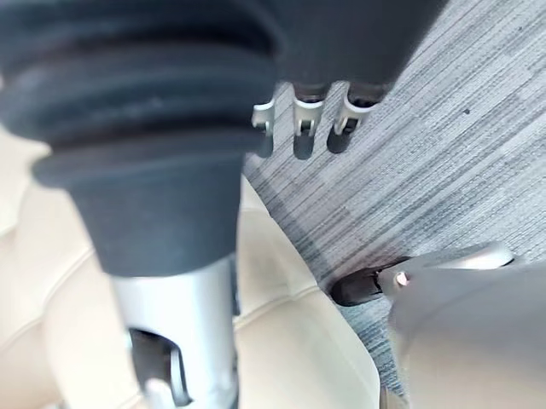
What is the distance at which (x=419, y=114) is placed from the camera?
0.513 m

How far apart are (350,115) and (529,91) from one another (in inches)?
21.44

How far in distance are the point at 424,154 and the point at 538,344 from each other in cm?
46.4

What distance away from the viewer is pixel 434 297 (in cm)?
14.3

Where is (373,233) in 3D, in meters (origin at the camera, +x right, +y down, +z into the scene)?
(0.218, 0.041, 0.524)

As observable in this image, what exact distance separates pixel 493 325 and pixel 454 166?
462mm

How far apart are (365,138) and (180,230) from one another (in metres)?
0.563

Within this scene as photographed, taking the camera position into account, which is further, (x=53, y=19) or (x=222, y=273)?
(x=222, y=273)

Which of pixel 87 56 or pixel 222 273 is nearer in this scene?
pixel 87 56

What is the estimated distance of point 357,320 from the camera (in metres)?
0.524

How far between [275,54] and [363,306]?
551 mm

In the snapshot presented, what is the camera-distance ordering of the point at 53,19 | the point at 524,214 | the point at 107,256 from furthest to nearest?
1. the point at 524,214
2. the point at 107,256
3. the point at 53,19

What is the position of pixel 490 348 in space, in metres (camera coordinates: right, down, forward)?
(0.105, 0.063, 0.118)

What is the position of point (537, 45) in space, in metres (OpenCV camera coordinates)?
(0.497, -0.309, 0.450)

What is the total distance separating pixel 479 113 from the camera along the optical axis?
476mm

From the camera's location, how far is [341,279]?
0.536 m

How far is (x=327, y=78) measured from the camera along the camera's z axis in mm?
82

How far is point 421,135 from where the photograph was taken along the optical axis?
1.665ft

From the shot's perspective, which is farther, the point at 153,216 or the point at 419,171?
the point at 419,171

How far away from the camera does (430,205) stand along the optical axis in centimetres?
49.1

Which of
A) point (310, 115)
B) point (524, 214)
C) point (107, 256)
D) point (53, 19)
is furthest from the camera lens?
point (524, 214)

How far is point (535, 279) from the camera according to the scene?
0.485 feet

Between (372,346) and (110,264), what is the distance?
1.875 ft
